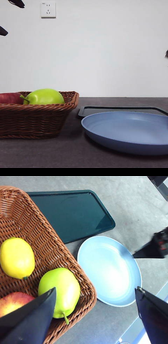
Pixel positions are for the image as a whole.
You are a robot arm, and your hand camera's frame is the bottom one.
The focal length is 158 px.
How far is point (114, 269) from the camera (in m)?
0.447
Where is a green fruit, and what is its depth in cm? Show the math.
Pixel: (59, 291)
Edges: (39, 285), (77, 301)
Span in the image = √((77 - 39)² + (301 - 285)²) = 41 px
Physical span ≈ 7.1 cm
Depth = focal length × physical span / span in the image = 158 × 7.1 / 41 = 27.4 cm
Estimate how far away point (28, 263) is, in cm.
27.4
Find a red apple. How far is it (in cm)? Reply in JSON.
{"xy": [6, 307], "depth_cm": 21.1}
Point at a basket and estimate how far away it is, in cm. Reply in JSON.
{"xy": [34, 235], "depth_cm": 33.5}
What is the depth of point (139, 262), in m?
0.522
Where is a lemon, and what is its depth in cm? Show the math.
Pixel: (17, 258)
Edges: (17, 237), (17, 278)
Span in the image = 278 - 237 = 41 px
Physical span ≈ 7.1 cm
Depth = focal length × physical span / span in the image = 158 × 7.1 / 41 = 27.4 cm
